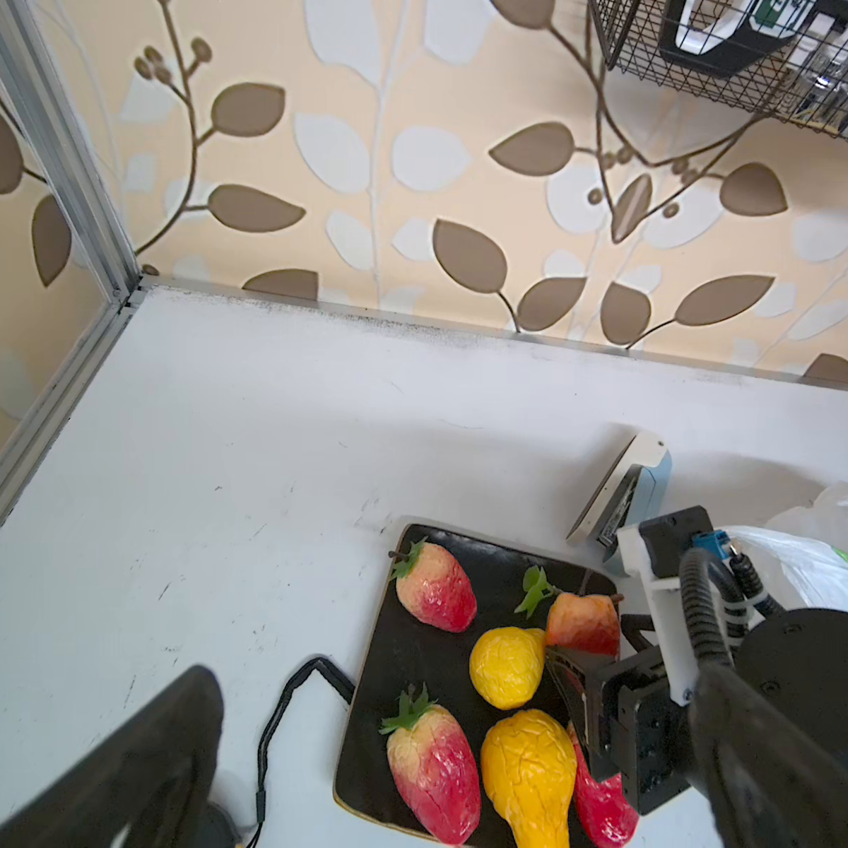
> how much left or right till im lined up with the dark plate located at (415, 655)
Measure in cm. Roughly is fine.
3 centimetres to the left
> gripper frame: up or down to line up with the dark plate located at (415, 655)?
down
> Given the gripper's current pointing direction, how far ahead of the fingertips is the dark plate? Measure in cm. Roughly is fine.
20 centimetres
